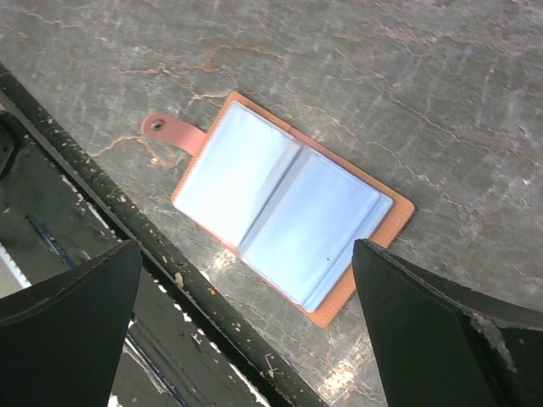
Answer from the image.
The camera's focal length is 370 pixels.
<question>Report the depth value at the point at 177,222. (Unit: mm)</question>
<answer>305 millimeters.</answer>
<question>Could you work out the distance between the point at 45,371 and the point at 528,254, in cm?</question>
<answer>24.3 centimeters.</answer>
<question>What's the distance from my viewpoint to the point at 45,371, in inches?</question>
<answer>3.0 inches.</answer>
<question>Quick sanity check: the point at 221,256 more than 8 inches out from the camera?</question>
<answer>Yes.</answer>
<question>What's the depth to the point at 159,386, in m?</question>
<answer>0.304 meters.</answer>
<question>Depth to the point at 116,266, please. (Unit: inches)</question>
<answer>4.7 inches.</answer>
